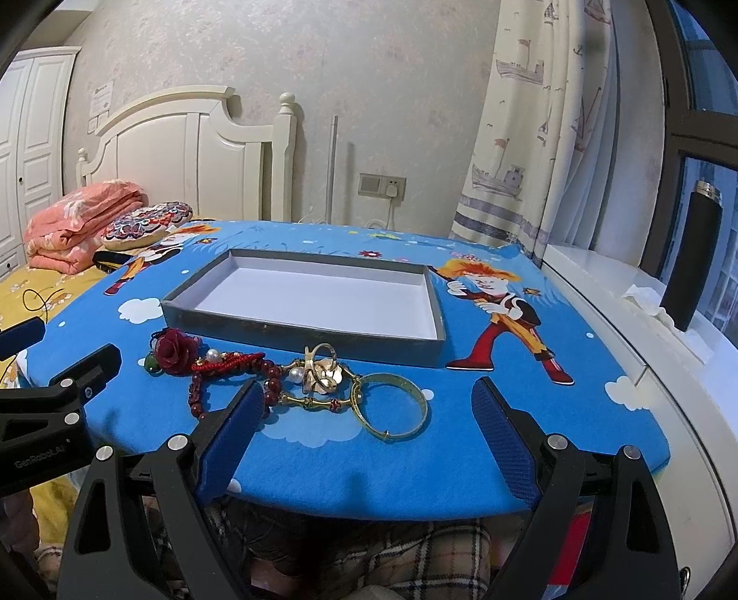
- Euclidean distance the spot at pixel [127, 339] to the spot at pixel [508, 366] (inches): 16
- point-to-point distance the spot at pixel [228, 367]–the spot at pixel [559, 372] (inches): 13
- d(the spot at pixel [527, 347], the spot at pixel [498, 476]) (inches): 7
- estimated depth of the spot at pixel [500, 312] (inches): 14
- camera depth of the spot at pixel [498, 476] (inches): 6
- the spot at pixel [527, 347] distance from lens (inches): 12
- nearer the camera, the spot at pixel [228, 367] or the spot at pixel [559, 372]: spot at pixel [228, 367]
